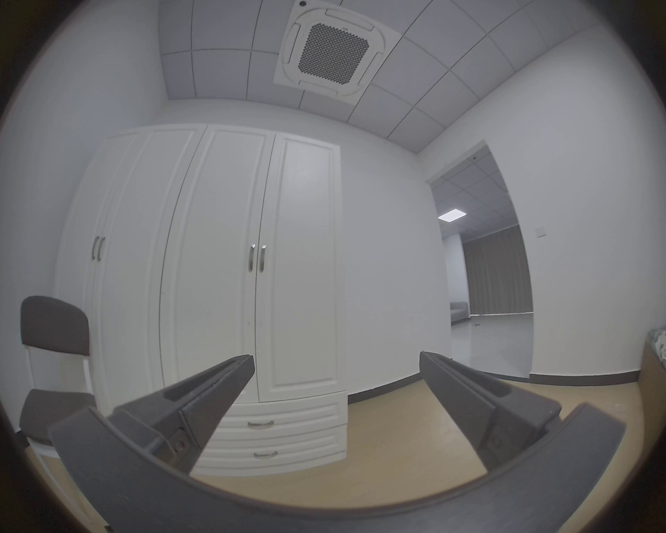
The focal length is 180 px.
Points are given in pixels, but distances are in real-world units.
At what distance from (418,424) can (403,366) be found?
63.2cm

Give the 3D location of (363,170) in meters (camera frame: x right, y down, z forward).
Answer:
(0.314, -1.015, 1.742)

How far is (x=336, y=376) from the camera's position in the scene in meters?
0.743

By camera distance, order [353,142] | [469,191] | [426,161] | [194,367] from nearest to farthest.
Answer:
1. [194,367]
2. [353,142]
3. [426,161]
4. [469,191]

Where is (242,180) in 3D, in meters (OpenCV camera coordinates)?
(-0.426, -0.407, 0.742)

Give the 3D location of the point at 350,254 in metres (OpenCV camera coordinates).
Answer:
(0.141, -0.102, 1.479)

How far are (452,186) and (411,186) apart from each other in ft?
5.270

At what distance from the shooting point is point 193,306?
583 mm

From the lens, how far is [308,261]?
2.610 feet

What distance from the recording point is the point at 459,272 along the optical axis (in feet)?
16.587

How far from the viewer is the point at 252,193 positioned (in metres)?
0.752

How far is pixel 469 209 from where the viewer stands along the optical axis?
11.676 feet

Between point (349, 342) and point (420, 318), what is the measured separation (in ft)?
2.717

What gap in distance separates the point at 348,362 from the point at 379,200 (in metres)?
1.529

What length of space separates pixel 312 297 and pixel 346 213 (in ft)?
3.244

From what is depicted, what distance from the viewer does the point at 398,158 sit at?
6.739 feet

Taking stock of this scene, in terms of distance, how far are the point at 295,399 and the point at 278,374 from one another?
0.138 metres

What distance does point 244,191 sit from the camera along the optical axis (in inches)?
29.05

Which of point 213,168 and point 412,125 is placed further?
point 412,125

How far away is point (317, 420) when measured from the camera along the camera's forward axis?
0.659 metres

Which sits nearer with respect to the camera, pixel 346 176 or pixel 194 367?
pixel 194 367

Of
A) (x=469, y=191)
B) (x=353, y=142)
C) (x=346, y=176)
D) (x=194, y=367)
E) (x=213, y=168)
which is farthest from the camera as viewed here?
(x=469, y=191)

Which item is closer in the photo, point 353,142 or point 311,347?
point 311,347
